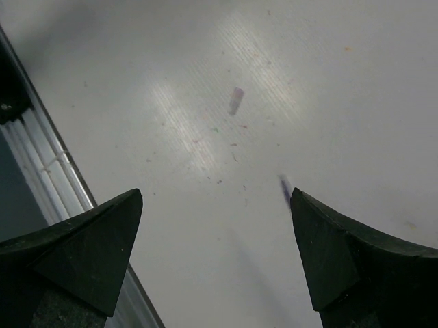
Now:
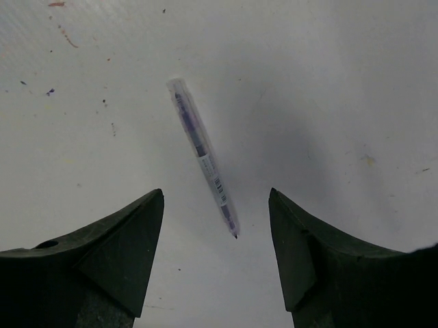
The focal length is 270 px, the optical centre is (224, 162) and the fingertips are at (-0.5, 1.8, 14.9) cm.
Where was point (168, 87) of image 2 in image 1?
[278, 178]
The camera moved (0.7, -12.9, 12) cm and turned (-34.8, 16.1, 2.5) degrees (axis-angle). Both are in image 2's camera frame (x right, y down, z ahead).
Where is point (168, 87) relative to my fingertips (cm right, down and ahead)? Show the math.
In image 1: (278, 178)
Lens distortion: small
Corrected for the turn = (278, 178) rotated by (34.8, -16.1, -2.5) degrees = (198, -4)
Parallax in y = -4 − 87 = -91 px
Pixels from centre = -4 − 162 = -166 px
Depth = (focal length × move down − pixels from centre × move ahead) ÷ parallax = (270 × (-12.9) − (-166) × 12) ÷ (-91) = (-3483 − (-1992)) ÷ (-91) = -1491 ÷ (-91) = 16.4 cm
Right of the camera = (x − centre x) × depth ÷ focal length = (168 − 224) × 16.4 ÷ 270 = -3.4 cm
Down from the camera = (y − centre y) × depth ÷ focal length = (87 − 162) × 16.4 ÷ 270 = -4.6 cm
Offset = (right, down, depth) − fingertips = (-3.4, -4.6, 16.4) − (-0.5, 1.8, 14.9) = (-2.9, -6.4, 1.5) cm
Would the fingertips close on that exact spot? no
